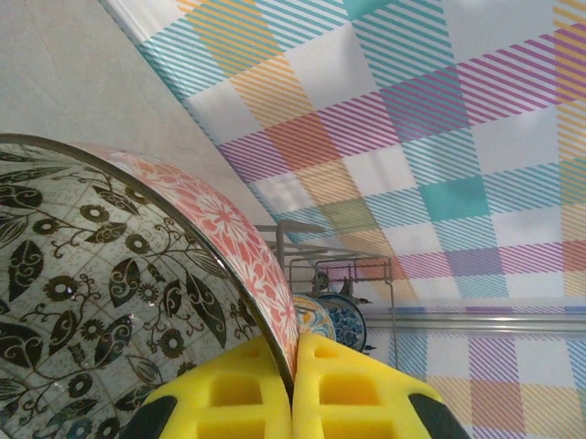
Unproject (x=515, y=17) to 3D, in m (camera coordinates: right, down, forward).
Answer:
(0.219, -0.195, 0.342)

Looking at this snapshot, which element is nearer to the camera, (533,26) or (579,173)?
(533,26)

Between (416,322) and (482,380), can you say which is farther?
(416,322)

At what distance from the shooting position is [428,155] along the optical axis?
49.1cm

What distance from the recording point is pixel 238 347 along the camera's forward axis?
8.1 centimetres

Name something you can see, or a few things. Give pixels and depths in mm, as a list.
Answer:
- bowl [110, 274]: 142 mm

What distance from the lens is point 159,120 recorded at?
0.47 metres

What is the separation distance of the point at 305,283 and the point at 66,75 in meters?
0.49

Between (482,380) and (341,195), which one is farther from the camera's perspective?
(482,380)

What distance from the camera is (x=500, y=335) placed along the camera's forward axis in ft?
2.52

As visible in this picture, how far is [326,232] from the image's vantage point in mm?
692

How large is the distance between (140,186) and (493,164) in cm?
51.0

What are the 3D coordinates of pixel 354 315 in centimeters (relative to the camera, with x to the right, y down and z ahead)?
(11.3, 15.9, 60.6)

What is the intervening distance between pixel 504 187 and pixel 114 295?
1.720 ft

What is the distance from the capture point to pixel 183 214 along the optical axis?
0.07 m

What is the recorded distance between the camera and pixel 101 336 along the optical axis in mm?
142

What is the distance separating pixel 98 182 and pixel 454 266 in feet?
2.23

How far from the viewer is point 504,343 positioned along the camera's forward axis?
753 mm
